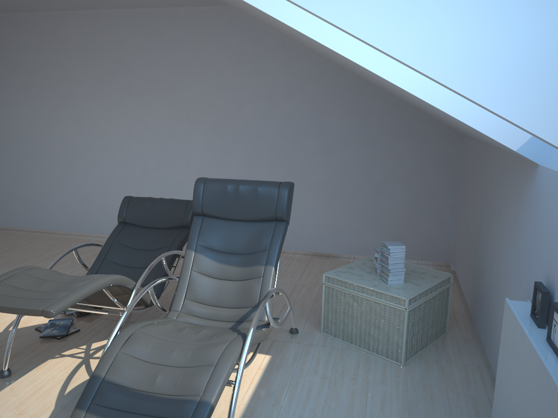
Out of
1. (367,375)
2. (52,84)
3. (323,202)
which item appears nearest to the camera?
(367,375)

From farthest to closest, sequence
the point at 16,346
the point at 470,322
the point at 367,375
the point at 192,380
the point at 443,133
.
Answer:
the point at 443,133
the point at 470,322
the point at 16,346
the point at 367,375
the point at 192,380

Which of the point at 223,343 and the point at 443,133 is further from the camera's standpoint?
the point at 443,133

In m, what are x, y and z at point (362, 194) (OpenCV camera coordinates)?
(0.99, -0.18, 5.70)

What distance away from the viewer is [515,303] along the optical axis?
8.28 feet

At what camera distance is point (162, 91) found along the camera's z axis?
237 inches

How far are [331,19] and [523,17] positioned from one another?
19.5 inches

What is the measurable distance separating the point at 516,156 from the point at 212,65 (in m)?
3.85

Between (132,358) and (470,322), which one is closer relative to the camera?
(132,358)

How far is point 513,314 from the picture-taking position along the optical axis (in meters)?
2.41

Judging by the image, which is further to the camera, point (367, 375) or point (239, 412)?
point (367, 375)

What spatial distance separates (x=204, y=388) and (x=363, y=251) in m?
3.81

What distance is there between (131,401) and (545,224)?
2187 mm

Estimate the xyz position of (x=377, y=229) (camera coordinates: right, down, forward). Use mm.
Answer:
(1169, 249, 5744)

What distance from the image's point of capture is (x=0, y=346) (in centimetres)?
360

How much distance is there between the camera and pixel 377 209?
18.7 feet

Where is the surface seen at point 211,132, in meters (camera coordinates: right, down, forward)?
(-0.83, -0.95, 5.98)

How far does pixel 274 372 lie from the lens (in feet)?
10.9

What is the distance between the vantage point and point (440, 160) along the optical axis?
214 inches

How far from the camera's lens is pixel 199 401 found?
2231mm

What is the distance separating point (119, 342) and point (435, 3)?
7.23 ft

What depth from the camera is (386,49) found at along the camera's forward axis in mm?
1327

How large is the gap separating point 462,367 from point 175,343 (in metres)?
2.06
